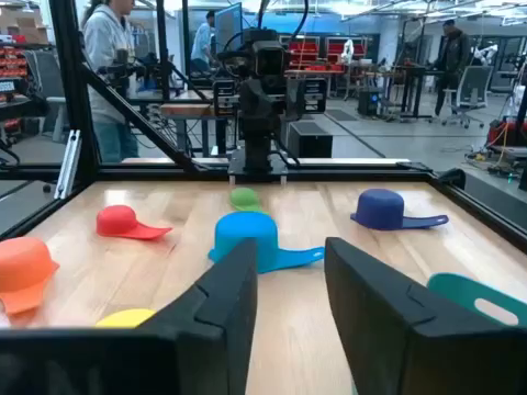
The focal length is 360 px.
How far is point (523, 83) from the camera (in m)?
3.340
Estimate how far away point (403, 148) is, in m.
3.867
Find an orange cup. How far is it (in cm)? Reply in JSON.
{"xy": [19, 267], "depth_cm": 37.7}
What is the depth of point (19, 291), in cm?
37.8
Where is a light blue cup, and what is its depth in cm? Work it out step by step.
Pixel: (242, 225)
Edges: (262, 272), (274, 221)
Size in the image = sqrt((274 - 262)^2 + (272 - 221)^2) = 52 px
Physical size ≈ 6.4 cm
Distance from the camera = focal length * physical size / size in the image = 360 * 6.4 / 52 = 44.3 cm
